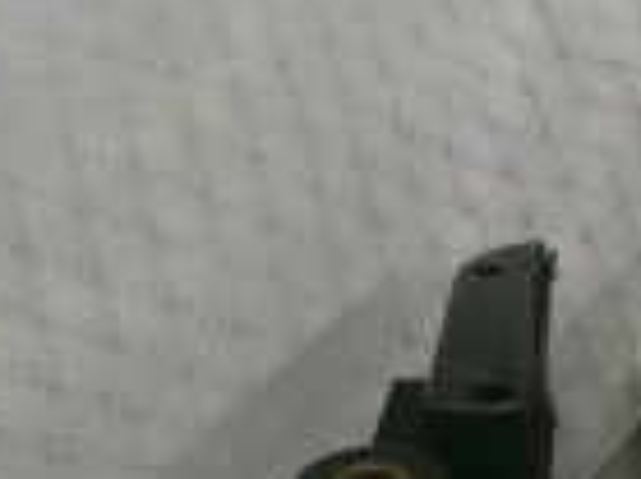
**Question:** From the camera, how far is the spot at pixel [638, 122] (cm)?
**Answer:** I'd say 13.5 cm.

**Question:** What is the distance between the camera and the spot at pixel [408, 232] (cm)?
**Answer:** 12.4 cm, roughly.

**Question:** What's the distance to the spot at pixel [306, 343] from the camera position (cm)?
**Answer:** Approximately 11.7 cm.

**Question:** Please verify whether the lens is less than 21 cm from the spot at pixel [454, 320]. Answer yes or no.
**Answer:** Yes.

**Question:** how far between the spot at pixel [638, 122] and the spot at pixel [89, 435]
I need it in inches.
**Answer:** Around 3.2 in.

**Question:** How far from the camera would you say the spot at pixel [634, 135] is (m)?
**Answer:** Roughly 0.133 m.

